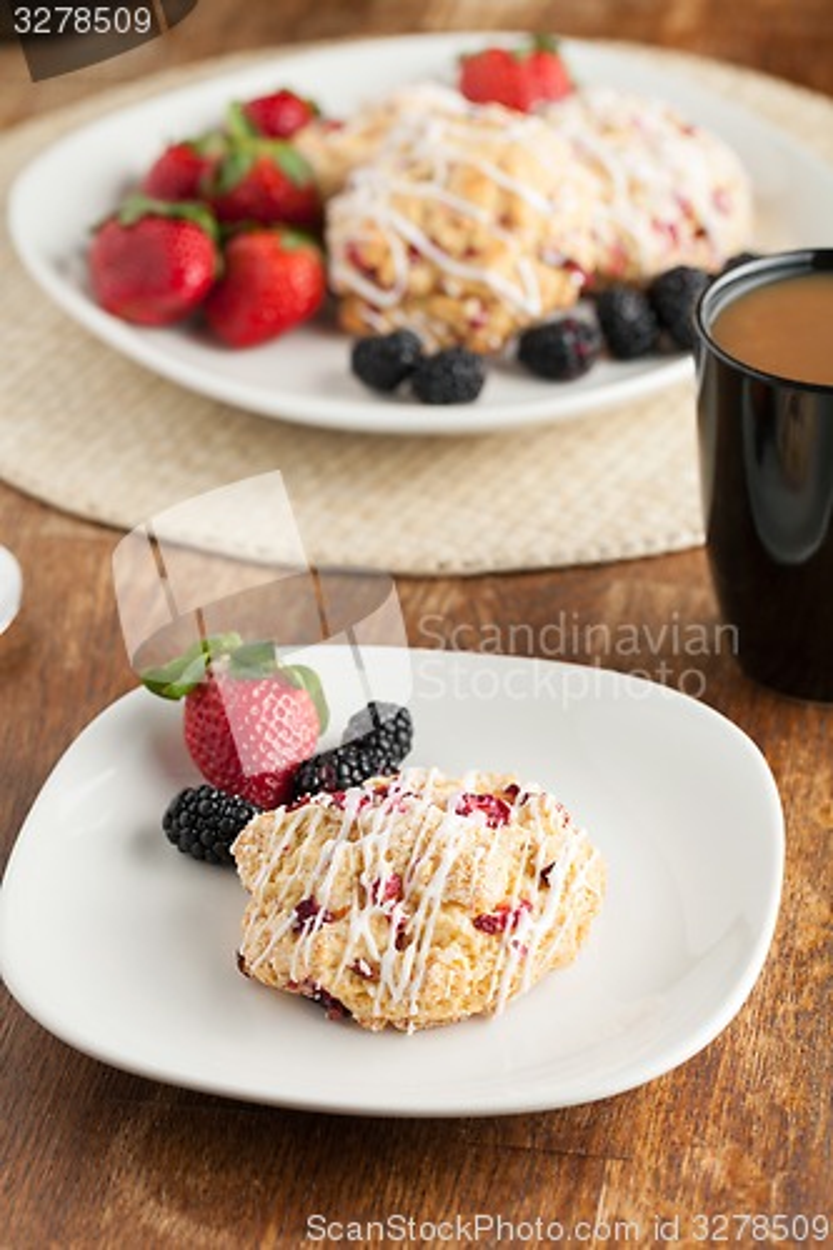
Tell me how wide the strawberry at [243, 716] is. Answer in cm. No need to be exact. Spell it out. Three centimetres
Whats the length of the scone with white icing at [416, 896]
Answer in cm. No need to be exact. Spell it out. Eight centimetres
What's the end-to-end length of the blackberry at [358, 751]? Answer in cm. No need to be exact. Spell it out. Three centimetres
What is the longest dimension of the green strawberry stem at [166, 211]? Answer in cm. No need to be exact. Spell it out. Three centimetres
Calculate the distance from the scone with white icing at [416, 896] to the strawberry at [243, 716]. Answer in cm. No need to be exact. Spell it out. Eight centimetres
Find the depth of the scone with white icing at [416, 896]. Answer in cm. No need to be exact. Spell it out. Fifty-nine centimetres
